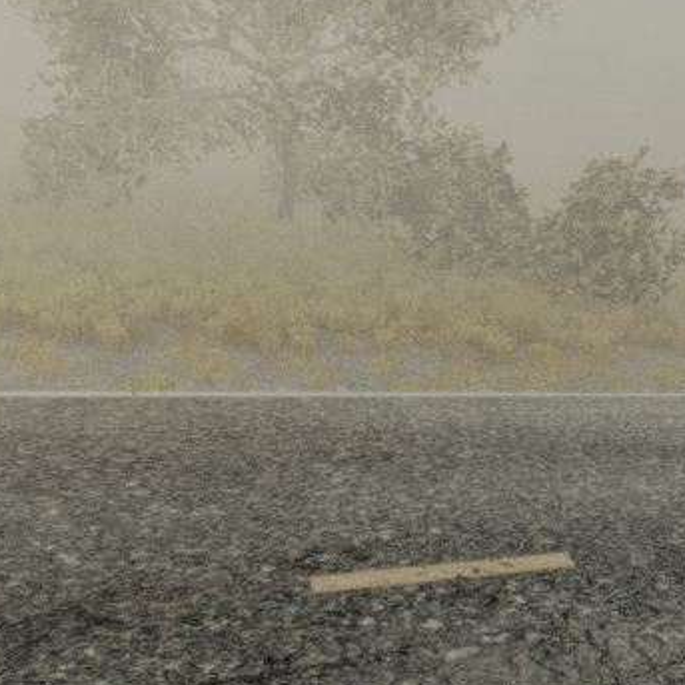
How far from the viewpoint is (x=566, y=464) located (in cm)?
686

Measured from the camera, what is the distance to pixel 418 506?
5768mm

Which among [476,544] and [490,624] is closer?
[490,624]

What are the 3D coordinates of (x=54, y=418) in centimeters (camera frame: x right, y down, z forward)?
(-293, 79, 678)

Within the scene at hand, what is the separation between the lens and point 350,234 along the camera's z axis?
19047mm

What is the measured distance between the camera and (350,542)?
5164 mm

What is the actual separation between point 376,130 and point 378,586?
1217 cm

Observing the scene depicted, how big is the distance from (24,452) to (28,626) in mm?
2319

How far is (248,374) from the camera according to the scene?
29.4 feet

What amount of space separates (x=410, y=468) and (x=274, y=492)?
1.46 metres

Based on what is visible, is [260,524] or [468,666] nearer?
[468,666]

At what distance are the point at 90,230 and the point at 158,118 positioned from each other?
2.96 metres

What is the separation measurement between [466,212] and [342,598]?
1449cm

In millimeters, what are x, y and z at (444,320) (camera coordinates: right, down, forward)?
(1886, -386, 11573)

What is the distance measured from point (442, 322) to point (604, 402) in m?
3.50

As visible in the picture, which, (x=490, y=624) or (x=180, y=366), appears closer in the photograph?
(x=490, y=624)

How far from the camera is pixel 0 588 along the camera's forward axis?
4.35 m

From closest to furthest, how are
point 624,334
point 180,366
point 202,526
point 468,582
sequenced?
1. point 468,582
2. point 202,526
3. point 180,366
4. point 624,334

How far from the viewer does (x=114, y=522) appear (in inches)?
202

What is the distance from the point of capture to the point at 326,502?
18.7ft

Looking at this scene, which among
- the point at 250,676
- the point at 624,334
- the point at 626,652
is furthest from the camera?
the point at 624,334
